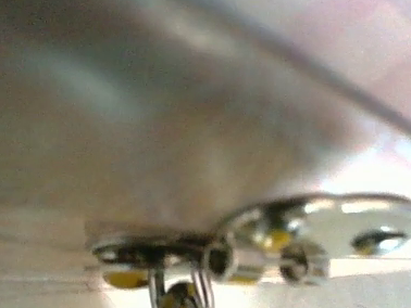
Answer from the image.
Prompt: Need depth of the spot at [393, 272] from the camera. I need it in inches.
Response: 8.6in

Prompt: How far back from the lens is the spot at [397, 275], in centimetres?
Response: 21.9cm

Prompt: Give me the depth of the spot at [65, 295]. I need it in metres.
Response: 0.094m

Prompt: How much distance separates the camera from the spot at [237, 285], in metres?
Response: 0.134m

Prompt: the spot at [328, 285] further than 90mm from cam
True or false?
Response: True

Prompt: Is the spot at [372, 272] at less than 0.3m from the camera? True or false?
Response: True

